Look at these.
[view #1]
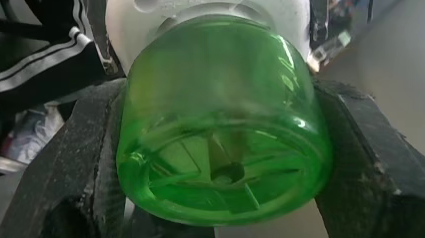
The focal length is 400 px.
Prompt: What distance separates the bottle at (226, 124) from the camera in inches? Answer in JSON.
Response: {"answer_in": 2.7}

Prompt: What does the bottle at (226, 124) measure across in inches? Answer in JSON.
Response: {"answer_in": 1.5}

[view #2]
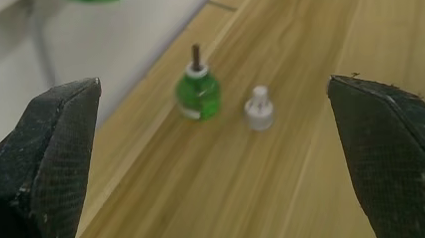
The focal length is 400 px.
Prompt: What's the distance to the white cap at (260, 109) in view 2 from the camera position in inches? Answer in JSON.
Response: {"answer_in": 14.1}

